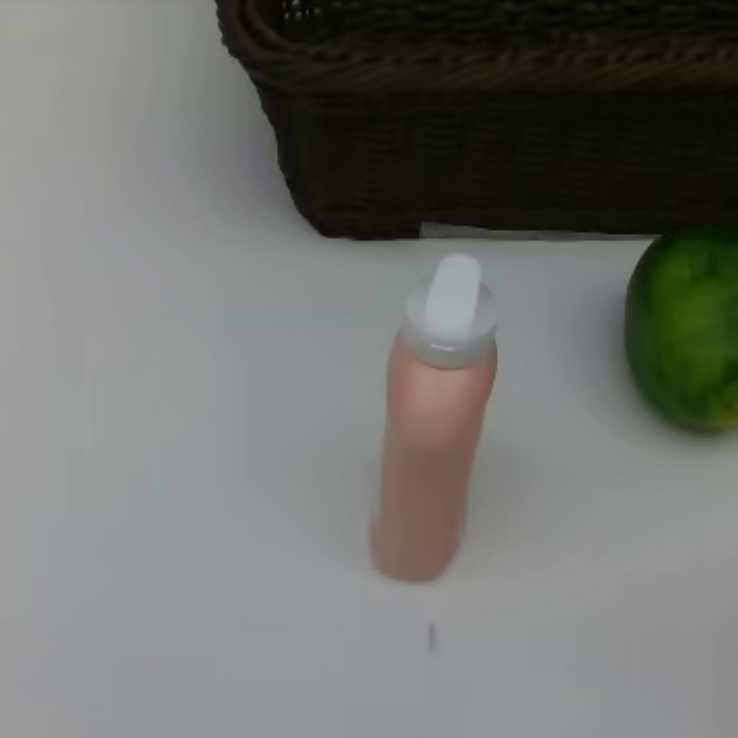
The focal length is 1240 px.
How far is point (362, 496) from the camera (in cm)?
45.5
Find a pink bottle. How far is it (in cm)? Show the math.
Pixel: (443, 356)
Endpoints: (388, 408), (479, 426)
Apparent size = √((479 − 388)² + (426 − 408)²) = 93 px
Physical size ≈ 2.8 cm
Depth = focal length × physical size ÷ apparent size = 1240 × 2.8 ÷ 93 = 37.3 cm
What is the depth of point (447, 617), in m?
0.428
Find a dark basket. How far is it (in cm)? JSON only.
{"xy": [621, 105], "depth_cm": 47.4}
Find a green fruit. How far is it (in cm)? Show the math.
Pixel: (712, 311)
Endpoints: (713, 231), (713, 430)
Apparent size = 430 − 231 = 199 px
Physical size ≈ 7.3 cm
Depth = focal length × physical size ÷ apparent size = 1240 × 7.3 ÷ 199 = 45.5 cm
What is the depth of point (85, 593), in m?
0.424
